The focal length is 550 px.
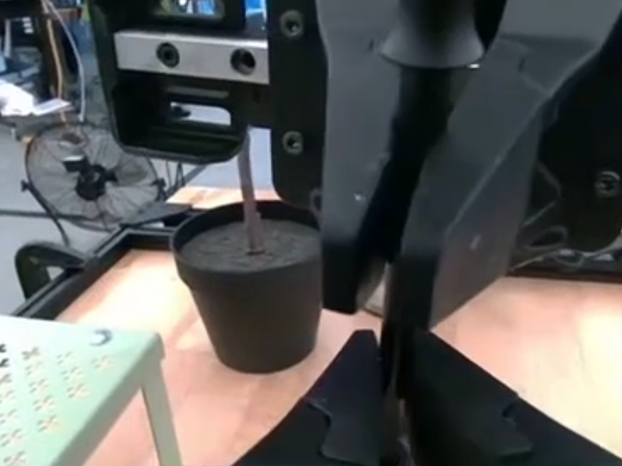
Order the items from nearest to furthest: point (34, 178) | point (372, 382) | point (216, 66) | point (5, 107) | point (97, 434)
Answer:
point (372, 382), point (216, 66), point (97, 434), point (34, 178), point (5, 107)

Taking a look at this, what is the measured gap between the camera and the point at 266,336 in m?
0.39

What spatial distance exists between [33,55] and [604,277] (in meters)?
4.48

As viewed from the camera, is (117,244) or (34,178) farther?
(34,178)

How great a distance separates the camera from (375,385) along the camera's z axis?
0.258 feet

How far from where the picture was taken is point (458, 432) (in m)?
0.07

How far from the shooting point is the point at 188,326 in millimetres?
466

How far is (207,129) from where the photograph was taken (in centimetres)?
15.3

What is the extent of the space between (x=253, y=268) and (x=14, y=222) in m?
2.84

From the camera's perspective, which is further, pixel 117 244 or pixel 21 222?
pixel 21 222

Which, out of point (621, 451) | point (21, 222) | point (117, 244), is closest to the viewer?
point (621, 451)

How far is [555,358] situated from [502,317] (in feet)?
0.20

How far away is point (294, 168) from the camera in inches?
4.99

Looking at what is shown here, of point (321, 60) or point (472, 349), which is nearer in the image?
point (321, 60)

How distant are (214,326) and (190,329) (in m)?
0.08

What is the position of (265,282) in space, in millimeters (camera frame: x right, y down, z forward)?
(-29, 32, 354)

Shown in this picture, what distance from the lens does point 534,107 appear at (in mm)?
79

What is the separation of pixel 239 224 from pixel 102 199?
6.960 ft

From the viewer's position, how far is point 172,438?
9.61 inches

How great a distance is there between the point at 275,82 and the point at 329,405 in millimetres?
74

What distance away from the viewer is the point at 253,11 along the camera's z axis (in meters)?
0.14

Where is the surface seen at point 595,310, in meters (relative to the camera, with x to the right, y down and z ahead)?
(0.245, 0.067, 0.457)

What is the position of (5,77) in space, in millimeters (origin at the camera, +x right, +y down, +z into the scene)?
(-2193, -1122, 4056)
